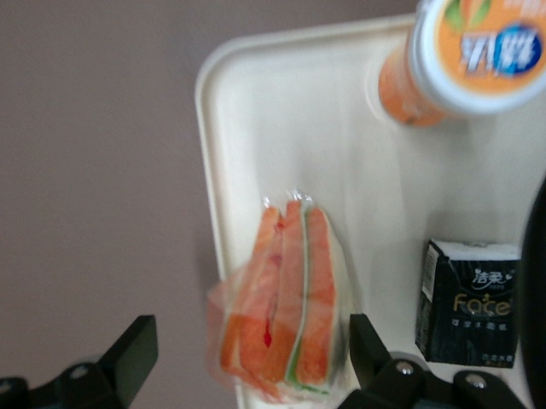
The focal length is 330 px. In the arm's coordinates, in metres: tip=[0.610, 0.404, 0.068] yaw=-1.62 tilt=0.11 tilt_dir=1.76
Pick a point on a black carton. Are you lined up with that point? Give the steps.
Black carton: at (465, 314)
Where the gripper would land: (256, 317)
Error right in the picture ≈ 0.115 m
Error up in the picture ≈ -0.019 m
Picture right, in the arm's axes = (cos(yaw), sin(yaw)) = (cos(-1.62), sin(-1.62)) = (-0.049, -0.999)
Picture up, in the arm's axes = (-sin(yaw), cos(yaw)) = (0.999, -0.049)
Move = error right × picture right + error up × picture up = 0.115 × (-0.049, -0.999) + (-0.019) × (0.999, -0.049) = (-0.025, -0.114) m
Target = tip + move = (0.610, 0.404) + (-0.025, -0.114) = (0.585, 0.290) m
Distance to move = √((-0.025)² + (-0.114)²) = 0.117 m
Lined up (within 0.02 m)? 0.117 ≥ 0.02, so no
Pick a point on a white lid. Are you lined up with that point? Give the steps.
White lid: at (431, 78)
Where the gripper would land: (256, 317)
Error right in the picture ≈ 0.072 m
Error up in the picture ≈ 0.104 m
Picture right, in the arm's axes = (cos(yaw), sin(yaw)) = (cos(-1.62), sin(-1.62)) = (-0.049, -0.999)
Picture up, in the arm's axes = (-sin(yaw), cos(yaw)) = (0.999, -0.049)
Move = error right × picture right + error up × picture up = 0.072 × (-0.049, -0.999) + 0.104 × (0.999, -0.049) = (0.100, -0.077) m
Target = tip + move = (0.610, 0.404) + (0.100, -0.077) = (0.710, 0.327) m
Distance to move = √(0.100² + (-0.077)²) = 0.126 m
Lined up (within 0.02 m)? 0.126 ≥ 0.02, so no
